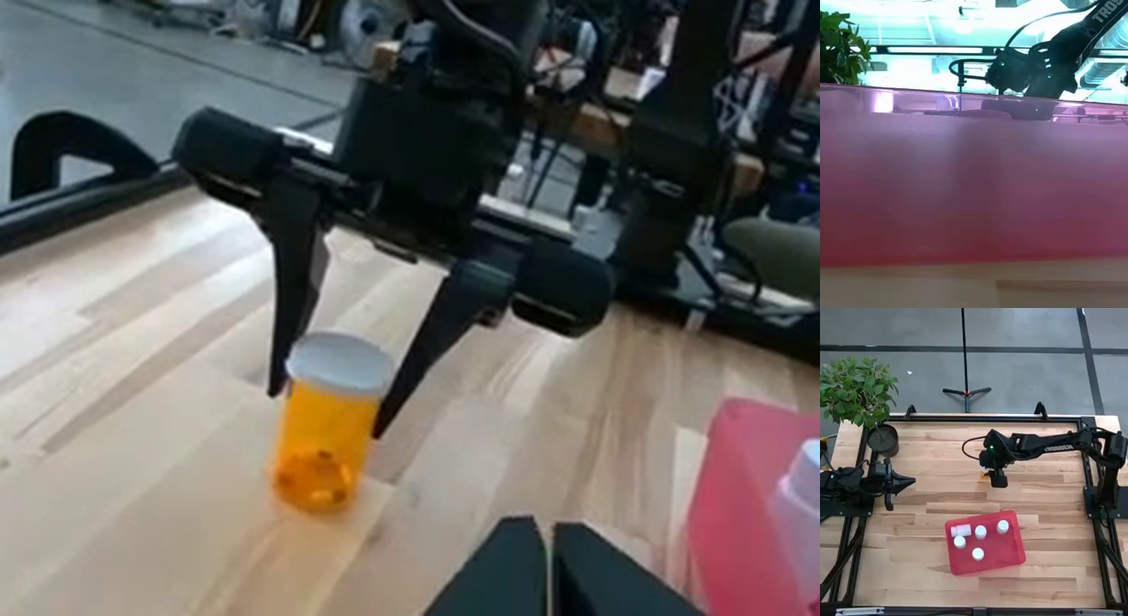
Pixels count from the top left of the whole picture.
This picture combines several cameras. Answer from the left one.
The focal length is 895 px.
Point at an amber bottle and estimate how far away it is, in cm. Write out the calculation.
Location: (323, 427)
Opposite edges: (297, 508), (349, 336)
Span in the image = √((349 − 297)² + (508 − 336)²) = 180 px
Real span ≈ 7.8 cm
Depth = focal length × real span / span in the image = 895 × 7.8 / 180 = 38.8 cm
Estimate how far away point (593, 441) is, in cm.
51.8
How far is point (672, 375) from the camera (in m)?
0.637
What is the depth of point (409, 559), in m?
0.381
